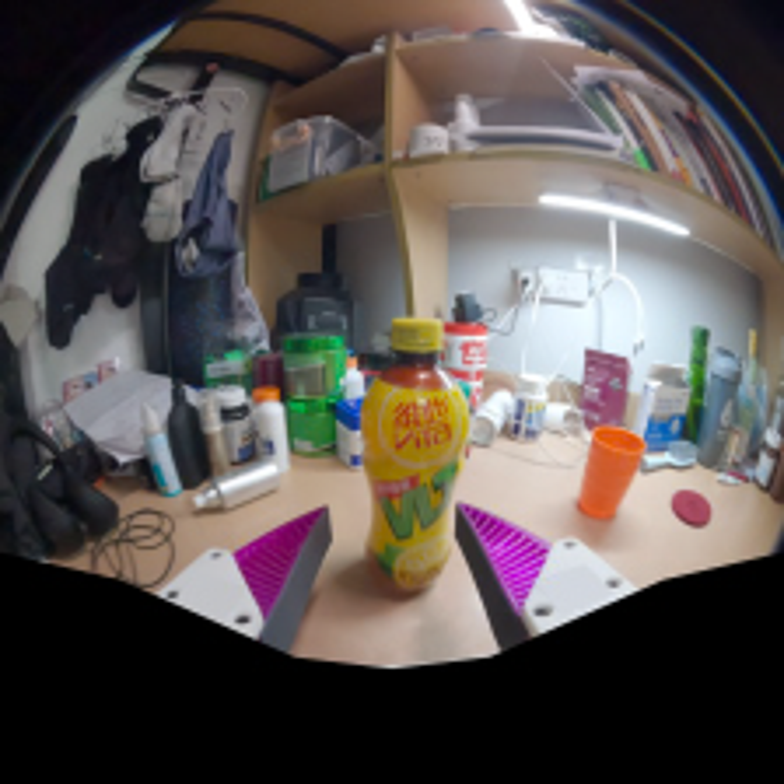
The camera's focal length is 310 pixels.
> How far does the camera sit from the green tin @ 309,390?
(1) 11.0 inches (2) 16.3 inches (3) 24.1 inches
(2) 16.3 inches
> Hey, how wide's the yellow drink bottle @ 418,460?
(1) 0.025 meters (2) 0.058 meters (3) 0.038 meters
(2) 0.058 meters
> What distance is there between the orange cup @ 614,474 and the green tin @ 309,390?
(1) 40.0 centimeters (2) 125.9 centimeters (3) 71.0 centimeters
(1) 40.0 centimeters
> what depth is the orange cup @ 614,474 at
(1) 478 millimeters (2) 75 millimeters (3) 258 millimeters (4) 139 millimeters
(3) 258 millimeters
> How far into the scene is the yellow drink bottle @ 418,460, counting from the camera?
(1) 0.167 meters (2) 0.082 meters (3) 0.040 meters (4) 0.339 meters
(1) 0.167 meters
